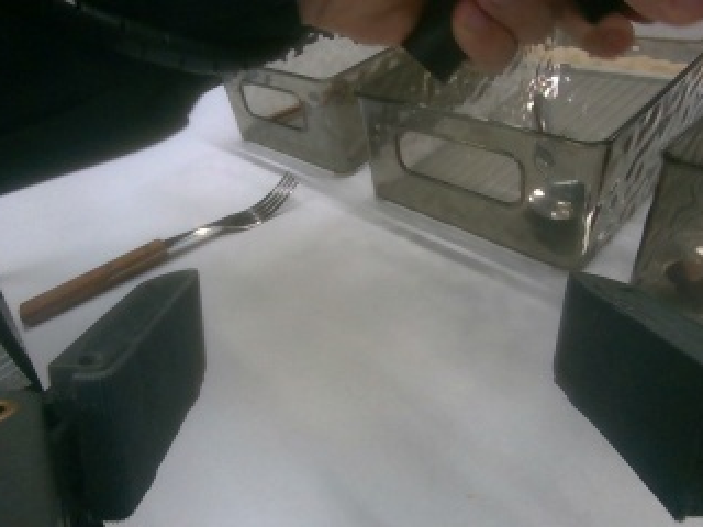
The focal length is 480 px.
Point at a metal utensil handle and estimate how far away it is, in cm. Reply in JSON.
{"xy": [84, 286], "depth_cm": 31.0}
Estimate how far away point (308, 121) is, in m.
0.36
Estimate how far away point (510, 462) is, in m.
0.18
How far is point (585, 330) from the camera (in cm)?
9.0
